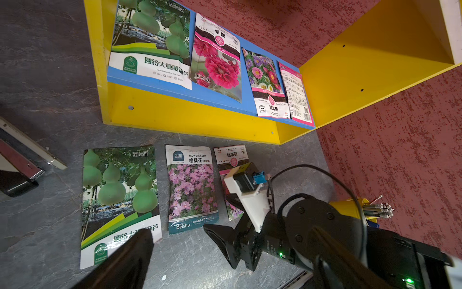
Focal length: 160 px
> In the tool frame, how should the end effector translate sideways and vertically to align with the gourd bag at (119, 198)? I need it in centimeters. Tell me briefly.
Shift 19.4 cm left and 12.3 cm down.
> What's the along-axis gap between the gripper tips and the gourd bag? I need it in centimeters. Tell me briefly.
Estimated 15.4 cm.
